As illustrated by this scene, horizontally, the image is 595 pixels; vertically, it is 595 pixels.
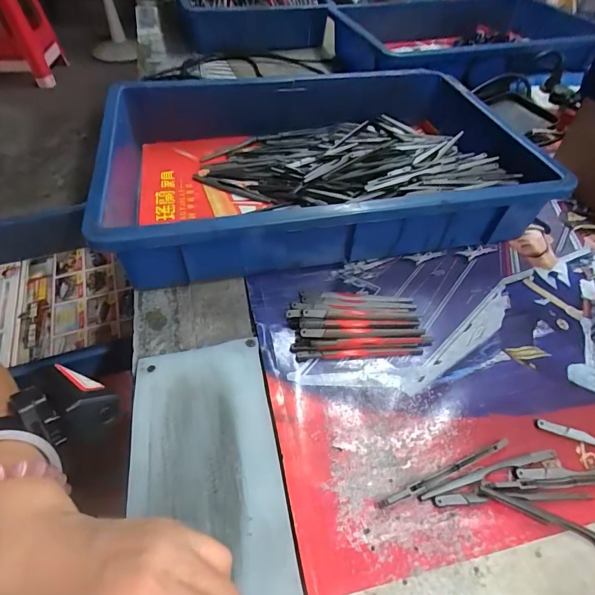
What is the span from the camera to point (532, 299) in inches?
14.53

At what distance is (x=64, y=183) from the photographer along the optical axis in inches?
59.49

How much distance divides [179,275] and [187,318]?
0.133 ft

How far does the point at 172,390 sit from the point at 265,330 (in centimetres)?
8.7

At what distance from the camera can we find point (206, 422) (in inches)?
10.53

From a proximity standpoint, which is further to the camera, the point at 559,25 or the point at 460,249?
the point at 559,25

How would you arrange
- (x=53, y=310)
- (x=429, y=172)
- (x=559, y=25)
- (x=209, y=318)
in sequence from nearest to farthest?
(x=209, y=318), (x=429, y=172), (x=53, y=310), (x=559, y=25)

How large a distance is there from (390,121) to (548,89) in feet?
0.90

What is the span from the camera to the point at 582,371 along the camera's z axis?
318 mm

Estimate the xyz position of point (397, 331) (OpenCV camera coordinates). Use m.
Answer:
(0.083, 0.028, 0.327)

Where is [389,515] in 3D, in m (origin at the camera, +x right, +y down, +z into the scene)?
(0.057, 0.134, 0.242)

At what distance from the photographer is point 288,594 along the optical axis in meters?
0.21

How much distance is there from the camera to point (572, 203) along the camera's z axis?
1.516 ft

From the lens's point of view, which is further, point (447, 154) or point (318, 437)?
point (447, 154)

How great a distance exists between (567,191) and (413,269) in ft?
0.50

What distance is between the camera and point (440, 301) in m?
0.36

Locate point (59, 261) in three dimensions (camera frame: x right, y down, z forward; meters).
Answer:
(-0.390, -0.060, 0.643)

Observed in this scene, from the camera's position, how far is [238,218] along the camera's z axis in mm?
308

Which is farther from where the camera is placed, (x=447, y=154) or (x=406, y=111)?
(x=406, y=111)

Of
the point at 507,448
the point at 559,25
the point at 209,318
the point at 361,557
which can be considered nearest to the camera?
the point at 361,557

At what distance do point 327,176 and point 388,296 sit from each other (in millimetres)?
163

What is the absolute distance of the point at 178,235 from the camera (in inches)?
11.77

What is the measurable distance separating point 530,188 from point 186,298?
0.32 metres
